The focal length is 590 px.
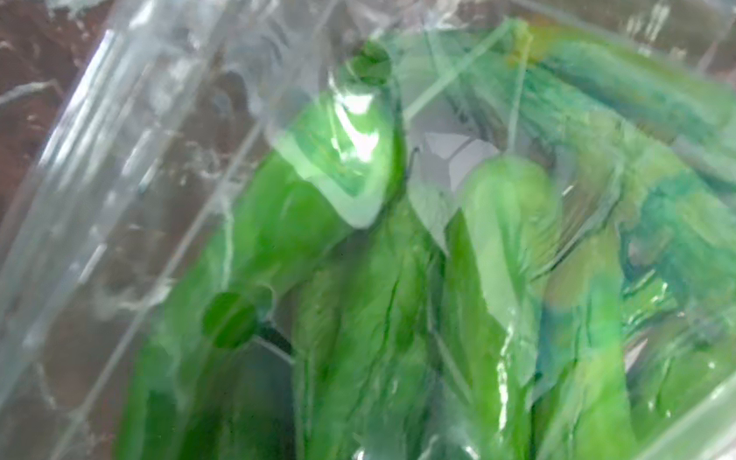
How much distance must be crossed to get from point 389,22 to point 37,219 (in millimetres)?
91

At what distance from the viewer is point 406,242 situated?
11.7cm

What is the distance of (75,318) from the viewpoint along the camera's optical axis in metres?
0.15

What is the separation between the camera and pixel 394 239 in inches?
4.64

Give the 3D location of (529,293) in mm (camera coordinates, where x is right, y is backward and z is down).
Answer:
(31, -107, 11)

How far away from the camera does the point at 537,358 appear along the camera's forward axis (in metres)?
0.10

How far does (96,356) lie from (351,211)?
0.07m

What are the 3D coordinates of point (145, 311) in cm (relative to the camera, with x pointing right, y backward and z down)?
(-4.9, -15.3, 1.8)

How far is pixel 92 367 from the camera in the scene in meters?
0.15

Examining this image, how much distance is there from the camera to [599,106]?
0.12 meters

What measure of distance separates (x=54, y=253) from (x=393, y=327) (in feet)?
0.28

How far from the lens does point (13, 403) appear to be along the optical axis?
155 mm

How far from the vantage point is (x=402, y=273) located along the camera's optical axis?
11.5cm

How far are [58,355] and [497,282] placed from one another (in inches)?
4.12

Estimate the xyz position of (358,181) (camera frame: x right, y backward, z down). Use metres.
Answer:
(-0.001, -0.120, -0.009)

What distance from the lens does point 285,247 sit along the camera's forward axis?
12.4cm
